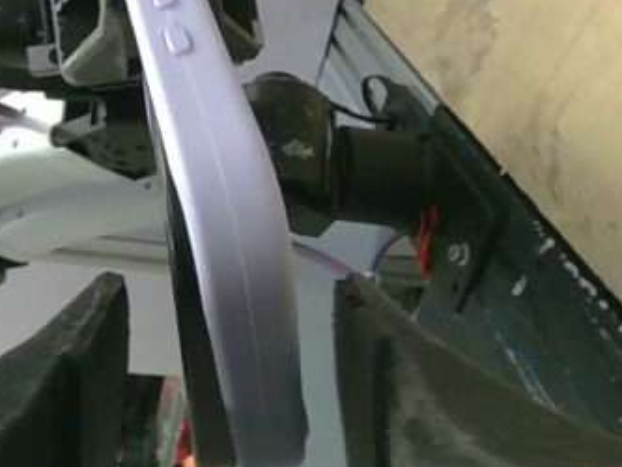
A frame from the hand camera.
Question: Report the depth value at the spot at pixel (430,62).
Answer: About 581 millimetres.

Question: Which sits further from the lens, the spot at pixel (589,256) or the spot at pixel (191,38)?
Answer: The spot at pixel (589,256) is deeper.

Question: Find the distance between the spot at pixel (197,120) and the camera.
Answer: 104 millimetres from the camera.

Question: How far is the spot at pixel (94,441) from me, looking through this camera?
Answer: 103 millimetres, roughly.

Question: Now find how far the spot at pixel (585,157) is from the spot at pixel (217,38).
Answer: Best guess: 318 millimetres.

